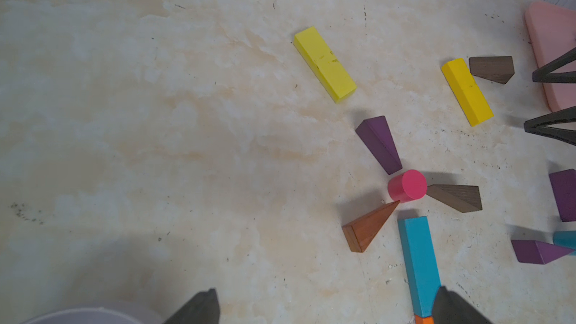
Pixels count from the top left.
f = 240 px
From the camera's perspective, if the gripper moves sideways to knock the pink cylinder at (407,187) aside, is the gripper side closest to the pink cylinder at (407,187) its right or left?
right
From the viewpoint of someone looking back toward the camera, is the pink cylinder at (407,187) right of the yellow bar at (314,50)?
no
